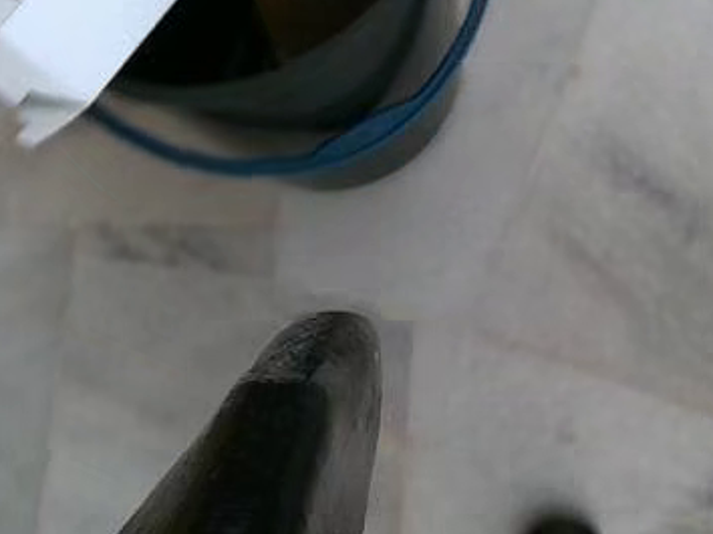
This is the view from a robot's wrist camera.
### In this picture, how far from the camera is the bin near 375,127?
Its depth is about 57.0 centimetres.

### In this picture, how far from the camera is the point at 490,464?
Its depth is about 66.4 centimetres.

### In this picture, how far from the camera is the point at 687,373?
Its depth is about 64.4 centimetres.

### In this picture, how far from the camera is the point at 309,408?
Its depth is about 6.9 centimetres.

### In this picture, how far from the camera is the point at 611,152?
Its depth is about 69.6 centimetres.

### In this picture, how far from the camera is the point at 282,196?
Its depth is about 75.7 centimetres.

